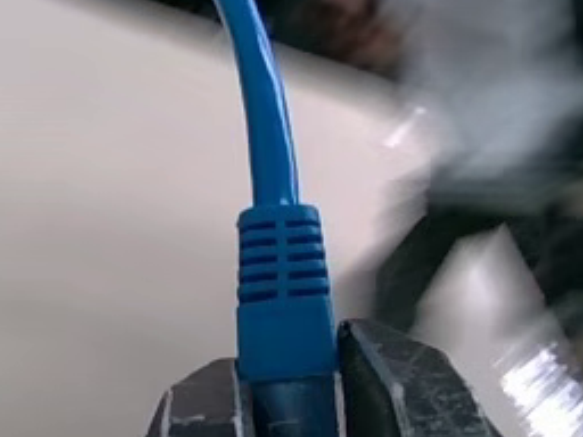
> Based on this photo, what's the distance between the surface at (431, 274) and the surface at (552, 155) (centimetres)? Number only.
4.4
> Need depth of the surface at (292, 310) from the camera. In centimetres, please. Number only.
9.6
> Tell me the distance from the viewpoint to the surface at (561, 331). In centimetres, please. Number only.
19.9
> I want to know how far the surface at (431, 274) is from the camera. In centimetres, please. Number only.
21.9
> Is the surface at (486, 12) less than 40cm out from the lens? Answer yes or no.
yes
> what depth is the surface at (192, 406) at
In centimetres, please. Number only.
8.2
> hey which is further back, the surface at (342, 392) or the surface at (552, 155)
surface at (552, 155)
> How far are the surface at (561, 331) and the surface at (292, 310) from each other (centimetres)? Number only.
11.9
